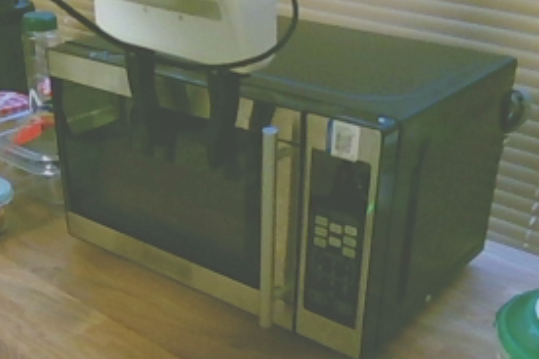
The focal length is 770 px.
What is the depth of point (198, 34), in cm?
63.3
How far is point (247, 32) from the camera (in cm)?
59.4
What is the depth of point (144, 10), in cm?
66.9
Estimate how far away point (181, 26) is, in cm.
64.4
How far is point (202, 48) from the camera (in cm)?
63.6
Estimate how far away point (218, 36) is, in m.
0.618
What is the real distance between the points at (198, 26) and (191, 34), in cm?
1.3
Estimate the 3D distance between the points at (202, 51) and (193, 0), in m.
0.041
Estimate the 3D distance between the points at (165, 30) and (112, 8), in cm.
7.2
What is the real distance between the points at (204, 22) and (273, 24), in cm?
5.6
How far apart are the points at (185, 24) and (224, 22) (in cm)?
4.7
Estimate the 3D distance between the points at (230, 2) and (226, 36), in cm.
3.1
